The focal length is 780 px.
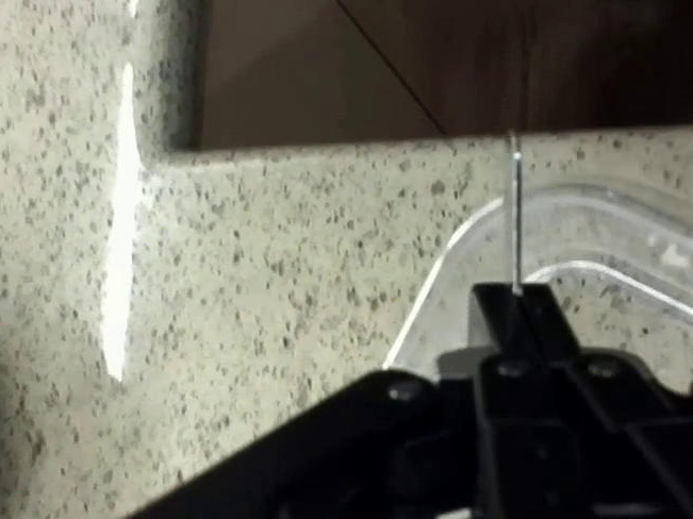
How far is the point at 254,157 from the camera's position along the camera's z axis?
325 mm

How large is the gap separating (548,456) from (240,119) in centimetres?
38.0

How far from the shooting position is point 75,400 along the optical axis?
0.335m

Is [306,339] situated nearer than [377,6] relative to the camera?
Yes

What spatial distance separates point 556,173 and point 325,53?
33.4 cm

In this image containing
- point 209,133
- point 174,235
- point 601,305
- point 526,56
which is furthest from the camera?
point 526,56

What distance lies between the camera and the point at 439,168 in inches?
11.57

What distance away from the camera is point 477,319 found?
0.526 feet

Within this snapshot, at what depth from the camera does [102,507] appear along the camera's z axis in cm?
32.2

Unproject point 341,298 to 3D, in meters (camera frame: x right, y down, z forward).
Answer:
(-0.002, 0.015, 0.300)

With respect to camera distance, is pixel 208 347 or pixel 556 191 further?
pixel 208 347

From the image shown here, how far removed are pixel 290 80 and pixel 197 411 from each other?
0.274m

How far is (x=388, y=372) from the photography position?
0.123m

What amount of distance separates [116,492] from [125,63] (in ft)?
0.608

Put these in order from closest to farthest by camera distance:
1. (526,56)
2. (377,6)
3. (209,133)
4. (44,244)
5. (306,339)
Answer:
(306,339) < (44,244) < (209,133) < (377,6) < (526,56)

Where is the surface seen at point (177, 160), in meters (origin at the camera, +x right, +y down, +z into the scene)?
(-0.073, -0.043, 0.339)

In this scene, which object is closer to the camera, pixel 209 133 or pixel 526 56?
pixel 209 133

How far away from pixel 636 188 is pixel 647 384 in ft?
0.522

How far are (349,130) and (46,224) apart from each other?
1.030 feet

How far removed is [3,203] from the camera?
1.197 ft

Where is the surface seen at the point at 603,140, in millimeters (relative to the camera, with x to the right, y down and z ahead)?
(91, -42, 274)

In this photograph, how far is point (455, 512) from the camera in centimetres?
12.8

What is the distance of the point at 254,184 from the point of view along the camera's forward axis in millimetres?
321
